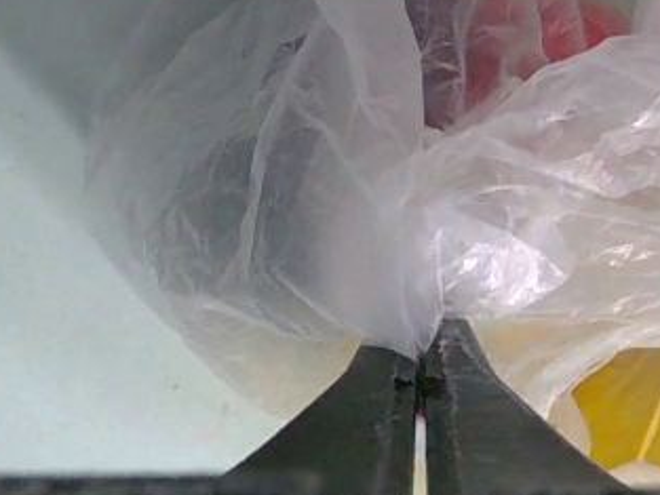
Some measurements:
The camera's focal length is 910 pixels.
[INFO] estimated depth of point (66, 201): 29.4 cm
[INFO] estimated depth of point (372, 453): 8.6 cm
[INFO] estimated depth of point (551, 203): 14.7 cm
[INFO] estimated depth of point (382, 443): 8.9 cm
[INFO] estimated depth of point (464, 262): 13.9 cm
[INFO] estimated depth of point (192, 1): 29.6 cm
